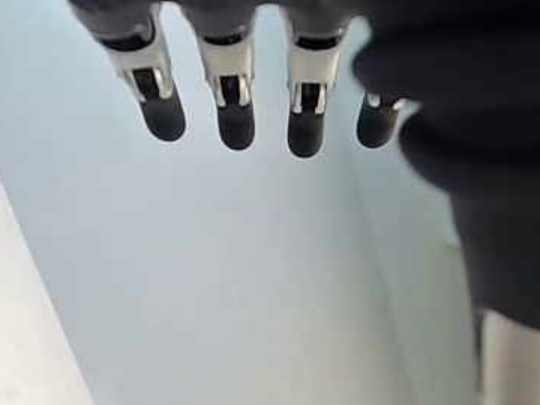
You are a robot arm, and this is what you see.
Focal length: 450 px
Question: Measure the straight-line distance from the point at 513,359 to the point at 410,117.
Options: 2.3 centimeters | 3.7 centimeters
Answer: 3.7 centimeters

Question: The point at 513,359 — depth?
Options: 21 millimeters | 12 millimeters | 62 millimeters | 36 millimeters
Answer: 62 millimeters

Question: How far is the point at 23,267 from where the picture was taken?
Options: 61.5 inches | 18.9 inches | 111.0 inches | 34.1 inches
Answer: 34.1 inches

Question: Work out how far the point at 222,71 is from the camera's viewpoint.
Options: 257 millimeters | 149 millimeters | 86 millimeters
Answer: 149 millimeters

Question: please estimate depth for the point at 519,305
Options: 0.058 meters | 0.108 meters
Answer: 0.058 meters

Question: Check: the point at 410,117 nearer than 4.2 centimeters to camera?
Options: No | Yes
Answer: No

